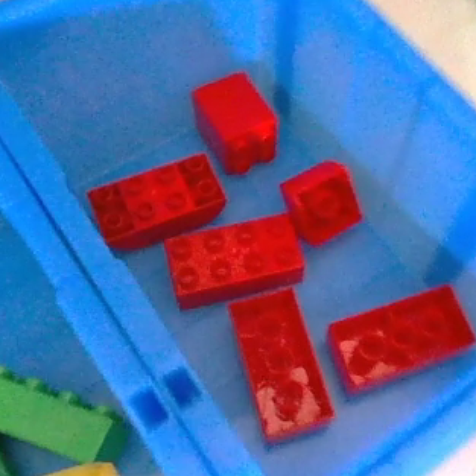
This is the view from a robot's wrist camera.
the red lego at column 289, row 394 width, estimated	3 cm
the red lego at column 289, row 394 max extent	6 cm
the red lego at column 289, row 394 / the blue tray at column 81, row 67 distance	17 cm
